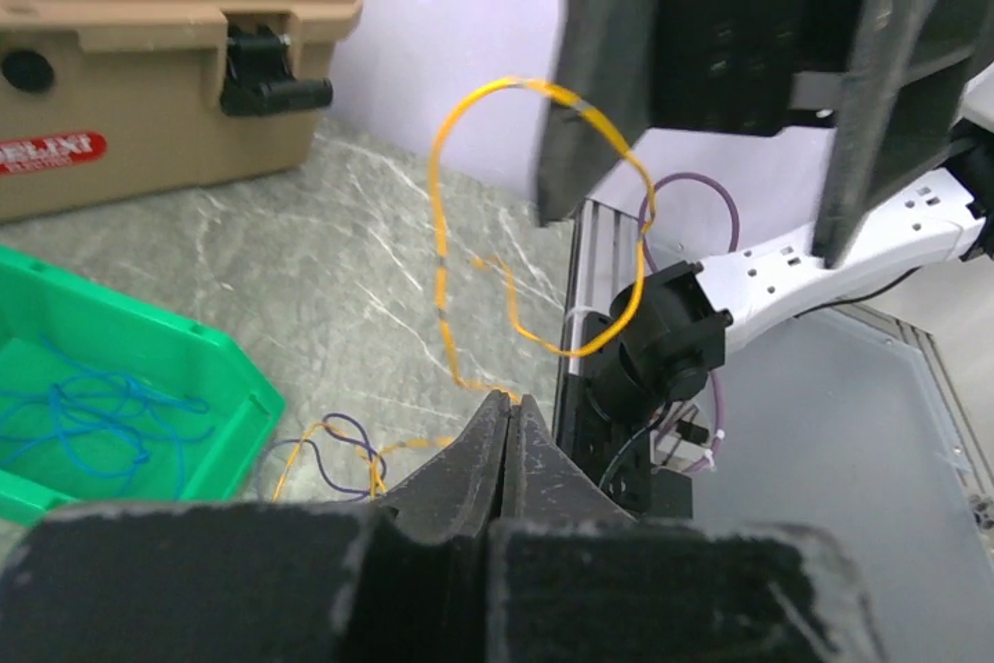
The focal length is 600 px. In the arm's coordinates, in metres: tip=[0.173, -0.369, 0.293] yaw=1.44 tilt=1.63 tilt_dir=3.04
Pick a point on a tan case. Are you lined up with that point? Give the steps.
Tan case: pixel (127, 131)
Going straight down, the gripper lands: below the image
Error right in the image ≈ -0.234 m
Error up in the image ≈ 0.291 m
Image right, in the arm's axes = (cos(yaw), sin(yaw)) = (cos(1.44), sin(1.44)) = (0.130, 0.991)
Image up, in the arm's axes = (-sin(yaw), cos(yaw)) = (-0.991, 0.130)
Move = error right × image right + error up × image up = -0.234 × (0.130, 0.991) + 0.291 × (-0.991, 0.130) = (-0.319, -0.194) m
New position = tip + move = (0.173, -0.369) + (-0.319, -0.194) = (-0.146, -0.563) m
Length of the move = √((-0.319)² + (-0.194)²) = 0.373 m
Lined up (within 0.02 m)? 0.373 ≥ 0.02, so no
